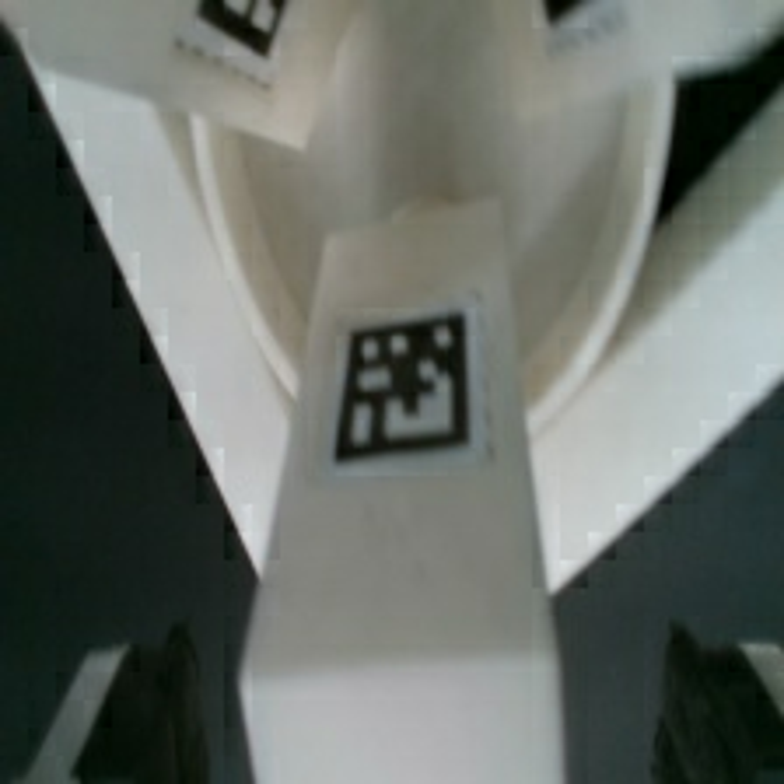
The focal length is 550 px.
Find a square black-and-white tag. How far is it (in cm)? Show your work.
Location: (411, 397)
Endpoints: (341, 390), (481, 390)
Apparent size = 481 - 341 = 140 px
Actual size ≈ 2.2 cm
Distance = focal length · actual size / apparent size = 550 · 2.2 / 140 = 8.6 cm
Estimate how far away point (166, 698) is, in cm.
7.5
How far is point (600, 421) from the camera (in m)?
0.119
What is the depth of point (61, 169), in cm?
15.3
